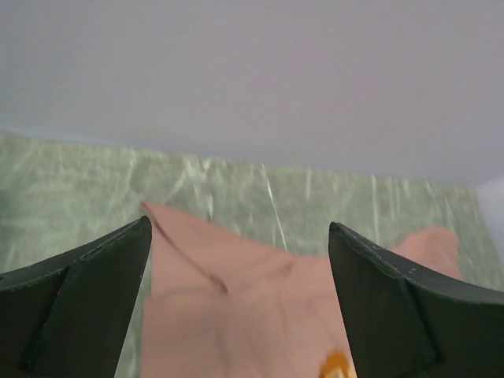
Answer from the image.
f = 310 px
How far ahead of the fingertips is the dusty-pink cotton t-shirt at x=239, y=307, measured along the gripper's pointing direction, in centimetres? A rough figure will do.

5

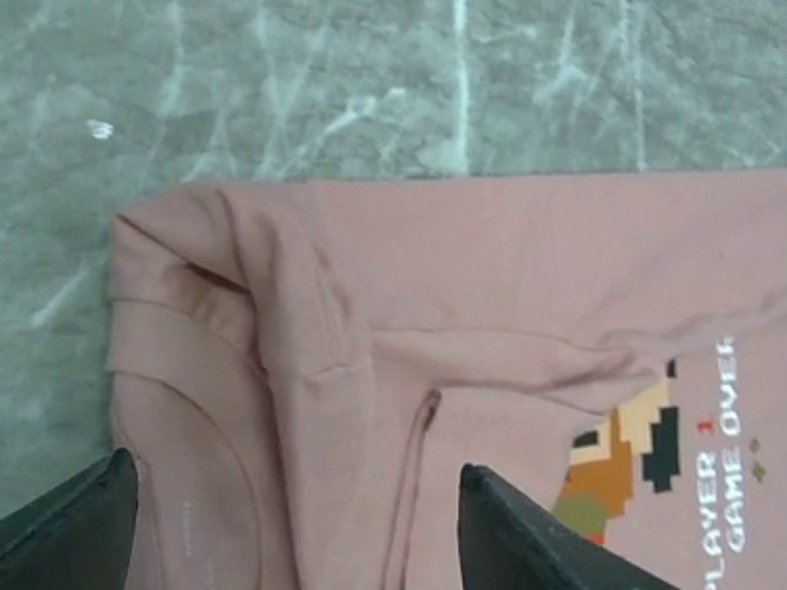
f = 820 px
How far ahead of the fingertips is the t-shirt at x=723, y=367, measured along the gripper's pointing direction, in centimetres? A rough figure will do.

19

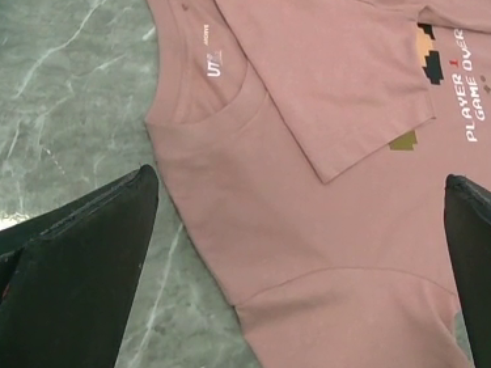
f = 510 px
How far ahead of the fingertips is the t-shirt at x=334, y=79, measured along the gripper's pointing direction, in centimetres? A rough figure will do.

26

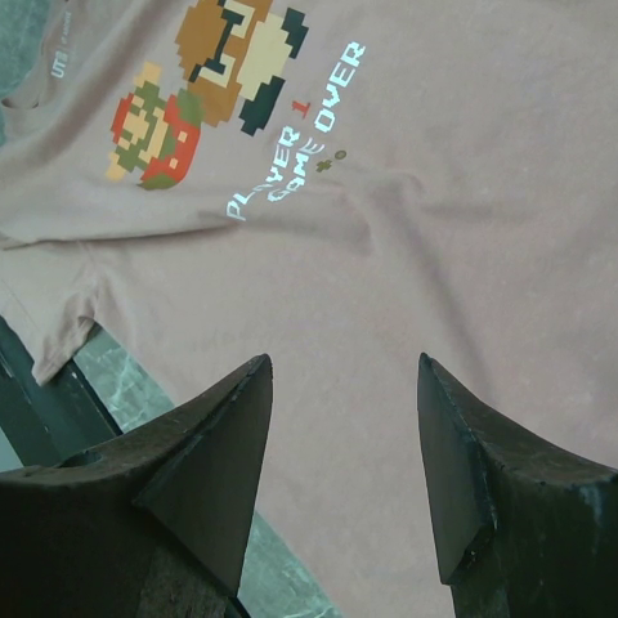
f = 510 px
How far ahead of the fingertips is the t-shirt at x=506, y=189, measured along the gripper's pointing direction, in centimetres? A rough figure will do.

13

